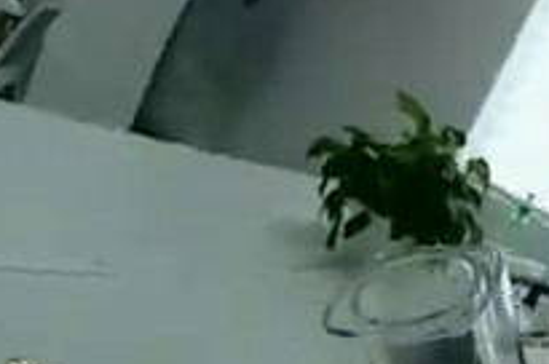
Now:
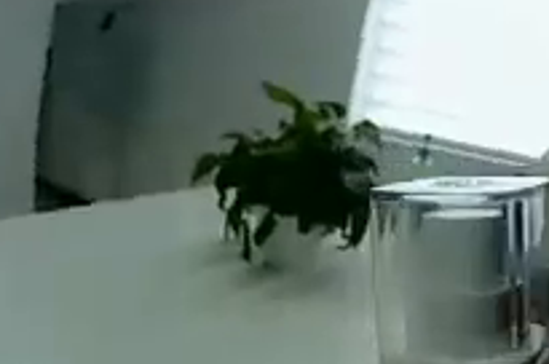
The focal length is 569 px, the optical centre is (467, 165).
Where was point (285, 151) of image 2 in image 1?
[401, 158]
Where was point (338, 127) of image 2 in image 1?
[454, 155]
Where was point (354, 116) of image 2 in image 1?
[470, 152]
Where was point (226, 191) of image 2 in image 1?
[329, 179]
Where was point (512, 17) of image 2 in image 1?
out of view
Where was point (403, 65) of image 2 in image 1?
[520, 125]
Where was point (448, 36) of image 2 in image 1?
out of view
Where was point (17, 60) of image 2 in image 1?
out of view
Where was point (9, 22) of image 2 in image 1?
out of view
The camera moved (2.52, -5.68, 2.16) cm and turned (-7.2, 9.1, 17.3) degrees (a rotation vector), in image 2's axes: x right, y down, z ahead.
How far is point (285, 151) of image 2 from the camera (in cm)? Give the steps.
Match in image 1: (401, 158)
Lens distortion: too large to triangulate
Depth ≈ 103.2 cm
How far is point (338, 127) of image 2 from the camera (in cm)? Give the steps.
Match in image 1: (454, 155)
Lens distortion: small
Corrected for the turn = (454, 155) rotated by (7.2, -9.1, -17.3) degrees = (350, 101)
Disparity in y = 101 − 127 = -26 px
Pixels from centre = 101 − 165 = -64 px
Depth = (focal length × move down − pixels from centre × move ahead) / disparity = (569 × (-5.68) − (-64) × 2.16) / (-26) = (-3231.92 − (-138.24)) / (-26) = -3093.68 / (-26) = 119.0 cm
